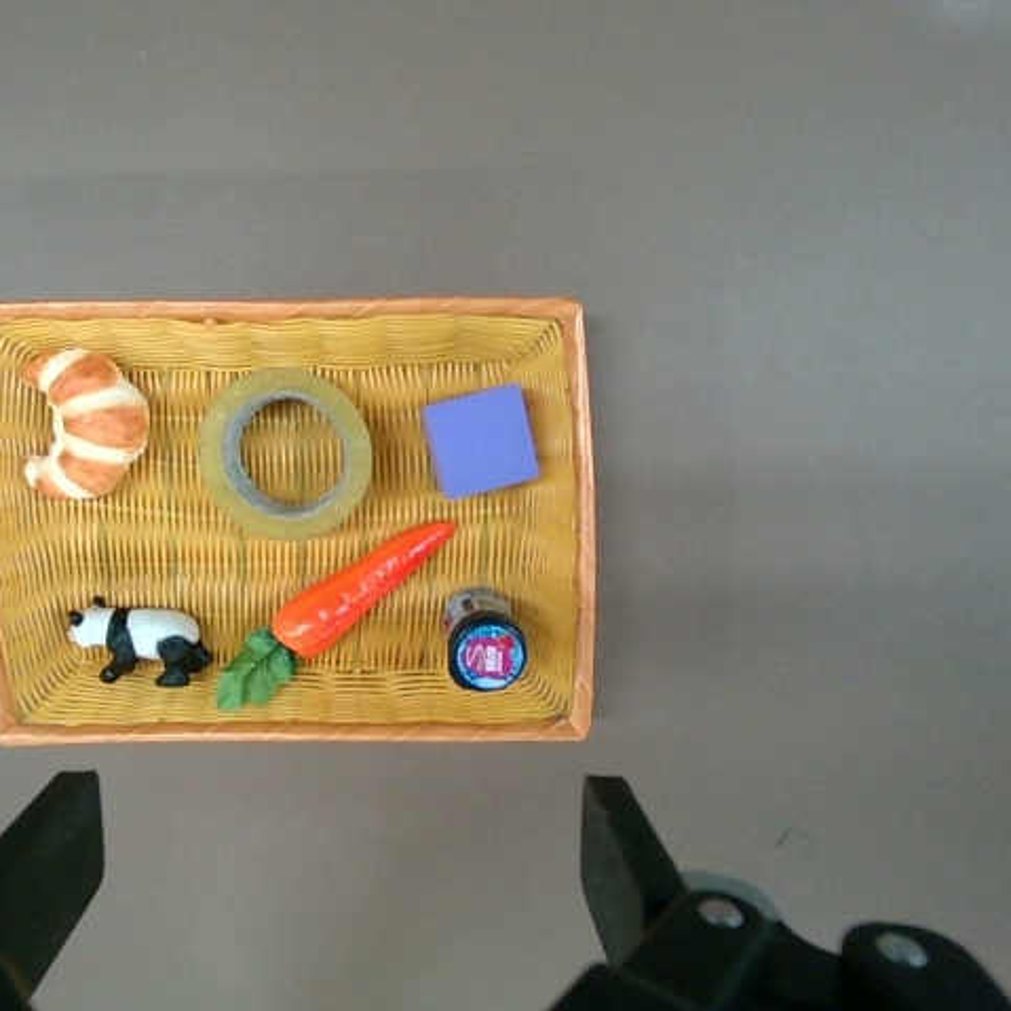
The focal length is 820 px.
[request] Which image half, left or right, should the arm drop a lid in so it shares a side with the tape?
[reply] left
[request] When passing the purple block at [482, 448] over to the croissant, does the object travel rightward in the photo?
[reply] no
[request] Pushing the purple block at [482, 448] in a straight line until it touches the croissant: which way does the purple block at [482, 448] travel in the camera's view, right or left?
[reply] left
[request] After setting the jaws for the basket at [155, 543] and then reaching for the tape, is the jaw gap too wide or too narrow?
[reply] too wide
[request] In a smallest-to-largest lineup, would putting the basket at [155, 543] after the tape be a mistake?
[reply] no
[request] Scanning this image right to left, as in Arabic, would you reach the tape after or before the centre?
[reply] after
